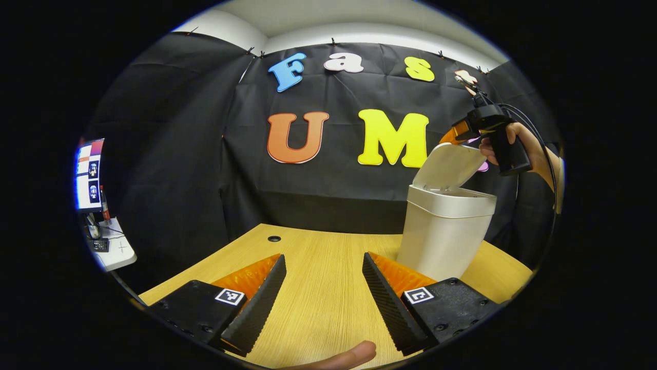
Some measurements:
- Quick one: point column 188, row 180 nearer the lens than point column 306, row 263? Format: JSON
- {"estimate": false}
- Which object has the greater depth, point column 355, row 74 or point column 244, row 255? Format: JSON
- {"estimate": "point column 355, row 74"}
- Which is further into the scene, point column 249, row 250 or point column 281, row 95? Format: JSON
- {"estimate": "point column 281, row 95"}
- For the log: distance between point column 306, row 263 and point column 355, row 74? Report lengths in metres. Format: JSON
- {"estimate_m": 0.929}
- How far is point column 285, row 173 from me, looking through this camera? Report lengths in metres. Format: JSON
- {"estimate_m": 0.669}
